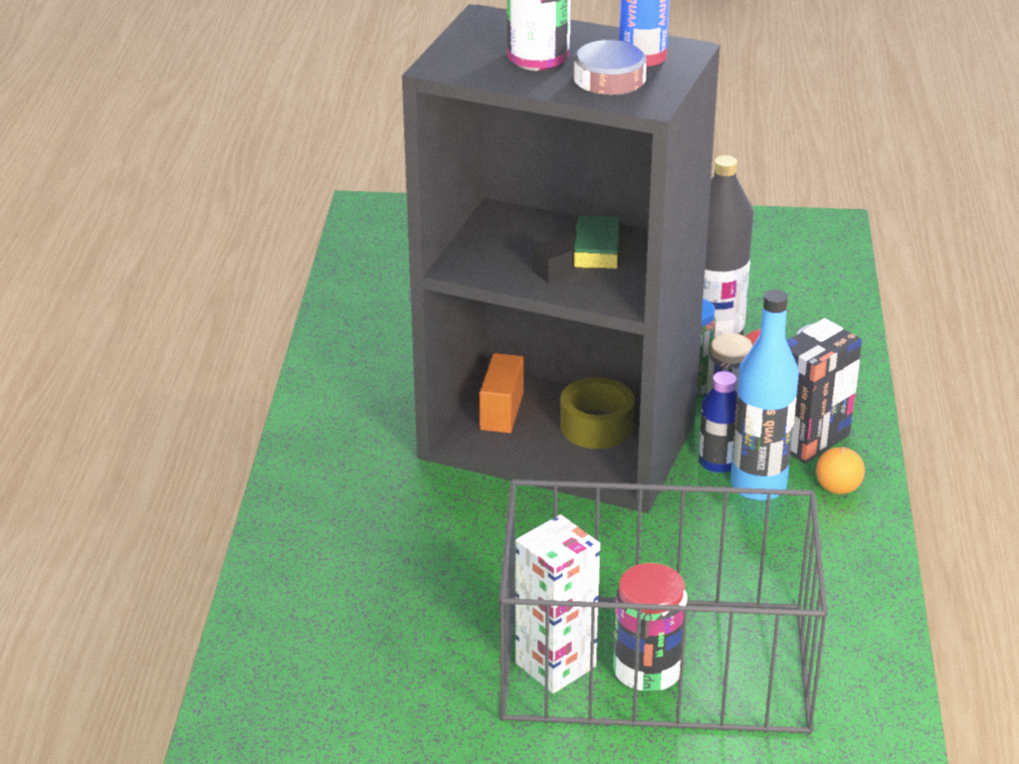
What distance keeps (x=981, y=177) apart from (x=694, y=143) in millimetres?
2335

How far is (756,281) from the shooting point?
3000mm

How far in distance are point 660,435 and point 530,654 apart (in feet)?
1.259

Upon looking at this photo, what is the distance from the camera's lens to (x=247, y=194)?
14.580 ft

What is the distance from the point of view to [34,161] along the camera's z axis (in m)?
4.573

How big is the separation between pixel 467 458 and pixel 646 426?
281mm

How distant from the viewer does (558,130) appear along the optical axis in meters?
2.516

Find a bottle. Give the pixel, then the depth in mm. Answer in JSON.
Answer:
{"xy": [765, 405], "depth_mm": 2472}

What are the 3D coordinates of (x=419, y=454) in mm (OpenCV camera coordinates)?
(-124, 99, 2631)

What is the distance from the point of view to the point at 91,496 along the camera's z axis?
11.644ft

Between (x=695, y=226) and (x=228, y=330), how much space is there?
5.755ft

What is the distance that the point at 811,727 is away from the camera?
7.252ft

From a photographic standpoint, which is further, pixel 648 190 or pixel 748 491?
pixel 648 190

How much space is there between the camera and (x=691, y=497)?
2.567 m

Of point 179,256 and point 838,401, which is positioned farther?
point 179,256

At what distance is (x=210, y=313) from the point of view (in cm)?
404.2

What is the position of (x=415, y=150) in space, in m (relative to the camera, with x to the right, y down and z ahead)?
(-0.115, -0.284, 2.350)

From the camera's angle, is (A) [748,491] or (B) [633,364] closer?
(A) [748,491]
